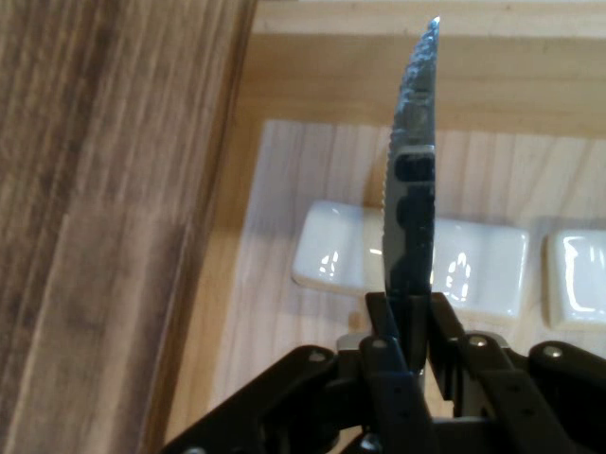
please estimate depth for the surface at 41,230 Approx. 21 centimeters
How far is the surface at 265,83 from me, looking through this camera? Approx. 28 centimeters
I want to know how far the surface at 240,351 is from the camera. Approx. 30 centimeters
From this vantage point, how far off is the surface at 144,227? Approx. 20 centimeters
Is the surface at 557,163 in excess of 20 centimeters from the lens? Yes
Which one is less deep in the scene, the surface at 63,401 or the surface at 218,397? The surface at 63,401
